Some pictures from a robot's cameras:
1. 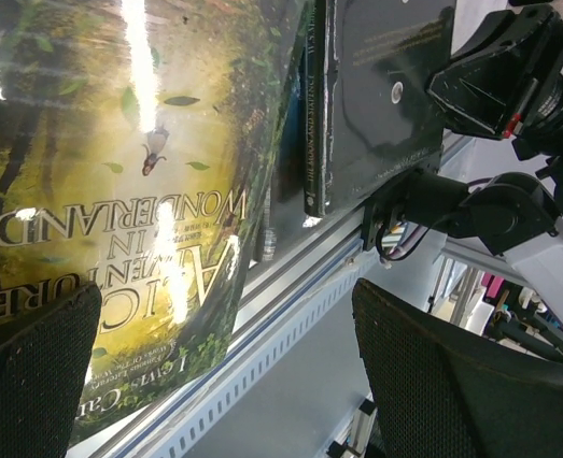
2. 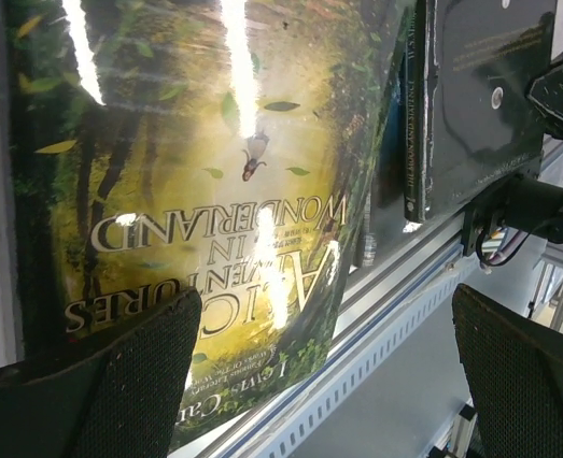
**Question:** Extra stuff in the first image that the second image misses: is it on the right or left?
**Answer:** right

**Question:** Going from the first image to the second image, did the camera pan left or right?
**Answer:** left

